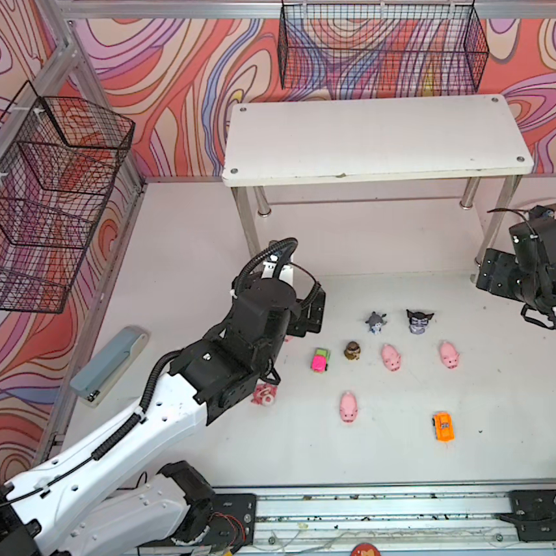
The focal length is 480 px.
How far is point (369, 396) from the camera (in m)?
0.876
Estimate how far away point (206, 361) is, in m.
0.554
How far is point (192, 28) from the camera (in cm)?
96.3
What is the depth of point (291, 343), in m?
0.936
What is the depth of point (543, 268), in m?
0.595
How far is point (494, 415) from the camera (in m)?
0.866
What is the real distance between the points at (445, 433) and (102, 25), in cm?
100.9
